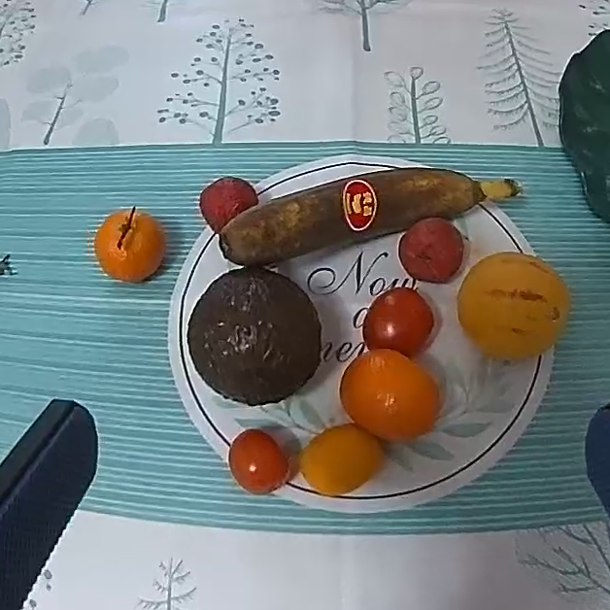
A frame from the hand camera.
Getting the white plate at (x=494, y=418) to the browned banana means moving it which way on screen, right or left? left
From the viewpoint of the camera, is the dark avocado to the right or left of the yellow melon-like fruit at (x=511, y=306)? left
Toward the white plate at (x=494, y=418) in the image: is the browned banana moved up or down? down
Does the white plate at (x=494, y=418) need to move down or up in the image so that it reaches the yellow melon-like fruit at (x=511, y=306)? up
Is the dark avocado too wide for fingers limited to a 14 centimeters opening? no
